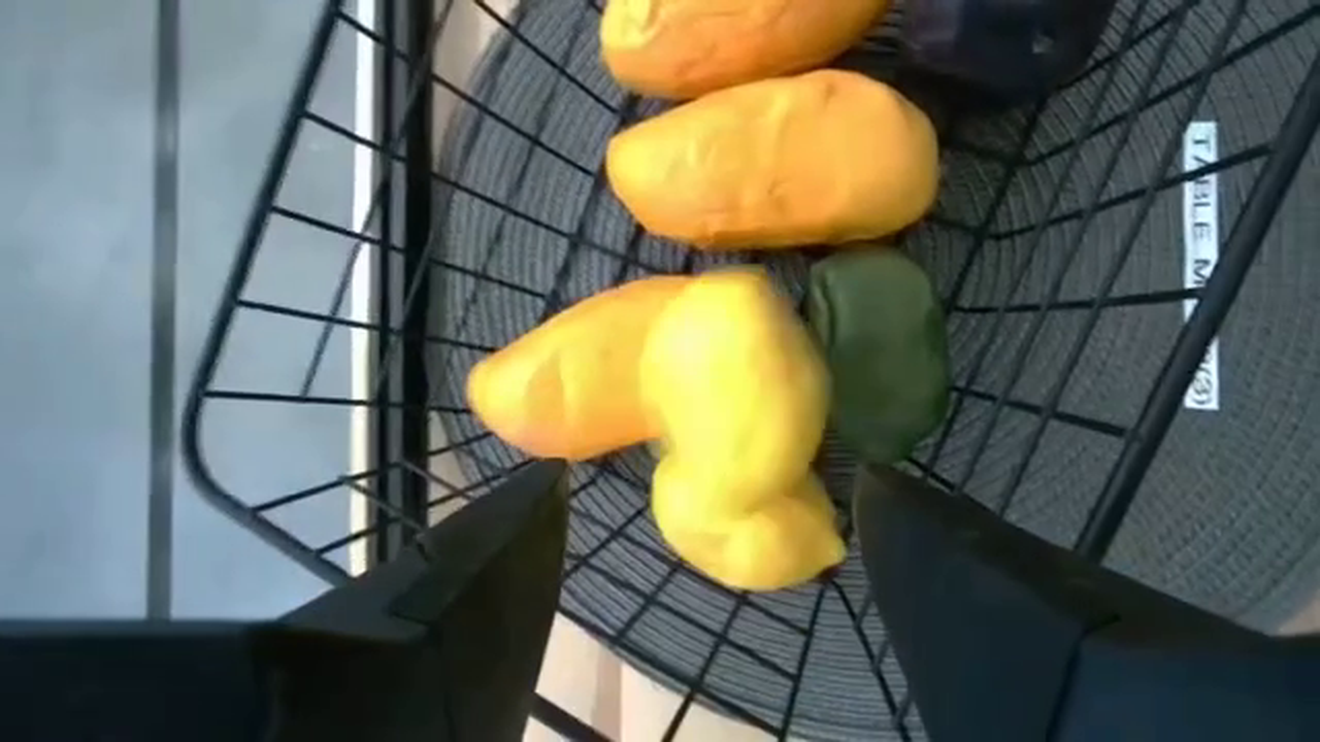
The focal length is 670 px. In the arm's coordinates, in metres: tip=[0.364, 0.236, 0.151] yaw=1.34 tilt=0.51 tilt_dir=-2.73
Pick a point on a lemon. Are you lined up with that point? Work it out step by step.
Lemon: at (735, 421)
Where the gripper would land: (794, 460)
Error right in the picture ≈ -0.016 m
Error up in the picture ≈ 0.011 m
Picture right, in the arm's axes = (cos(yaw), sin(yaw)) = (cos(1.34), sin(1.34)) = (0.229, 0.973)
Picture up, in the arm's axes = (-sin(yaw), cos(yaw)) = (-0.973, 0.229)
Move = error right · picture right + error up · picture up = -0.016 · (0.229, 0.973) + 0.011 · (-0.973, 0.229) = (-0.014, -0.013) m
Goal = tip + move = (0.364, 0.236) + (-0.014, -0.013) = (0.350, 0.223) m
Distance to move = √((-0.014)² + (-0.013)²) = 0.019 m
Lined up (within 0.02 m)? 0.019 < 0.02, so yes
